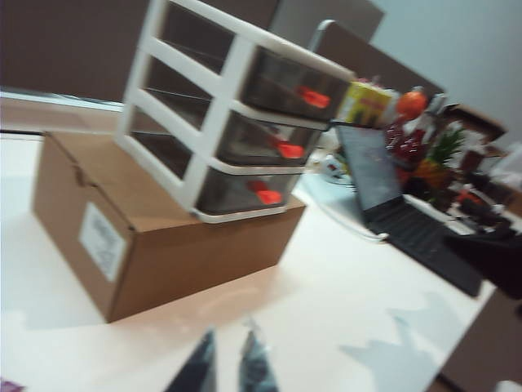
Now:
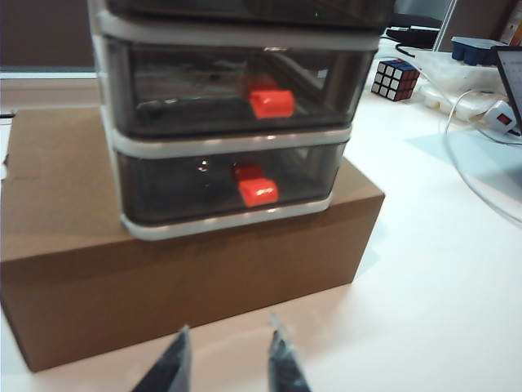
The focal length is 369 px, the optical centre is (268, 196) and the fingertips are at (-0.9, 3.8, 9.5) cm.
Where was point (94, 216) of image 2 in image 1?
[169, 208]
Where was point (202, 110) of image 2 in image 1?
[254, 151]
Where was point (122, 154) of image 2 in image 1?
[216, 170]
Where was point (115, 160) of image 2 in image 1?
[203, 174]
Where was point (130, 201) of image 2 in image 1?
[203, 199]
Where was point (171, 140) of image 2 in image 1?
[240, 165]
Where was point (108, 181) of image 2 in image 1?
[159, 189]
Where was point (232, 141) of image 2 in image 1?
[265, 168]
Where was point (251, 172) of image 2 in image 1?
[261, 186]
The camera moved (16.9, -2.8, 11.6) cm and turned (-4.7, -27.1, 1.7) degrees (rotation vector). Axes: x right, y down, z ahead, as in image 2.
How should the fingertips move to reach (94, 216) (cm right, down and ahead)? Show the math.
In image 1: (169, 208)
Lens distortion: small
Without the rotation = (169, 208) rotated by (4.7, 27.1, -1.7) degrees = (347, 177)
Disparity in x = 347 − 94 = 253 px
Pixels from centre = 347 − 268 = 79 px
Depth = (focal length × move right − pixels from centre × move ahead) ÷ disparity = (369 × 16.9 − 79 × 11.6) ÷ 253 = (6236.1 − 916.4) ÷ 253 = 5319.7 ÷ 253 = 21.0 cm
Right of the camera = (x − centre x) × depth ÷ focal length = (94 − 268) × 21.0 ÷ 369 = -9.9 cm
Down from the camera = (y − centre y) × depth ÷ focal length = (216 − 196) × 21.0 ÷ 369 = 1.1 cm
From the fingertips = (right, down, depth) − fingertips = (-9.9, 1.1, 21.0) − (-0.9, 3.8, 9.5) = (-9.0, -2.7, 11.5) cm
If I closed now, would that point be between the fingertips? no
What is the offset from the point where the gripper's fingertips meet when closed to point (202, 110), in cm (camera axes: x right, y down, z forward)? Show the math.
In image 1: (254, 151)
Lens distortion: small
Without the rotation = (254, 151) rotated by (4.7, 27.1, -1.7) degrees = (439, 111)
Disparity in x = 439 − 202 = 237 px
Pixels from centre = 439 − 268 = 171 px
Depth = (focal length × move right − pixels from centre × move ahead) ÷ disparity = (369 × 16.9 − 171 × 11.6) ÷ 237 = (6236.1 − 1983.6) ÷ 237 = 4252.5 ÷ 237 = 17.9 cm
Right of the camera = (x − centre x) × depth ÷ focal length = (202 − 268) × 17.9 ÷ 369 = -3.2 cm
Down from the camera = (y − centre y) × depth ÷ focal length = (110 − 196) × 17.9 ÷ 369 = -4.2 cm
From the fingertips = (right, down, depth) − fingertips = (-3.2, -4.2, 17.9) − (-0.9, 3.8, 9.5) = (-2.3, -8.0, 8.4) cm
If I closed now, would that point be between the fingertips? no
